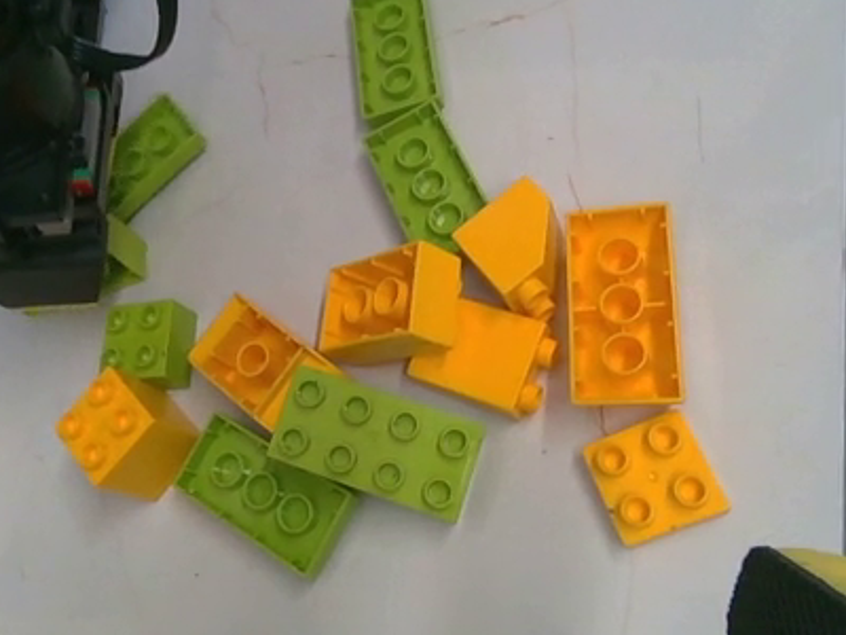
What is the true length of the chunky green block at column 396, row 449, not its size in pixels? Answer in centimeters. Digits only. 6.2
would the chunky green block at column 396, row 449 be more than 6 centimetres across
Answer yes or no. no
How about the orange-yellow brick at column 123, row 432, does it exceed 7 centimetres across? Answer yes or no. no
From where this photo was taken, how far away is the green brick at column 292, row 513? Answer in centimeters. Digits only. 28.5
